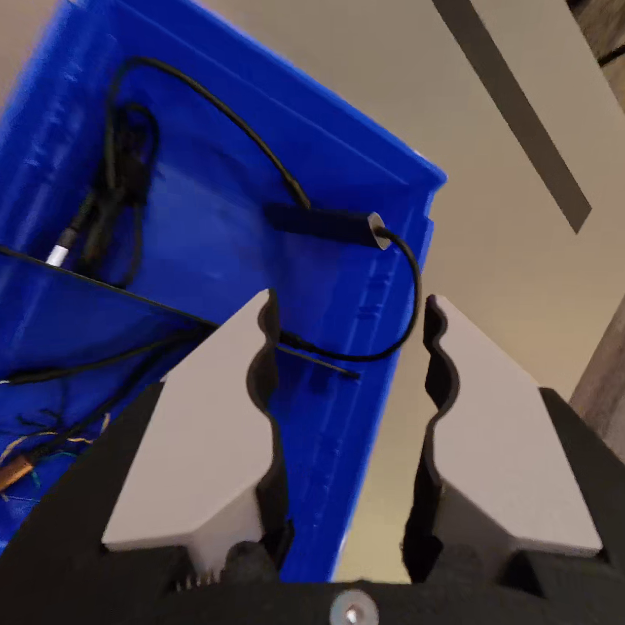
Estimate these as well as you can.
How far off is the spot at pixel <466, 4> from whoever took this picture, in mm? 421 mm
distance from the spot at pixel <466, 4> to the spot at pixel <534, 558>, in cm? 52.1 cm
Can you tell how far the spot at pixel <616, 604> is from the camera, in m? 0.048 m
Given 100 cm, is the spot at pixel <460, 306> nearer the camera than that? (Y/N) Y
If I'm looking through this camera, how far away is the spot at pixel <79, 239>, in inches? 10.1 in
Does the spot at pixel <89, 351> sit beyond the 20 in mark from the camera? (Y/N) N
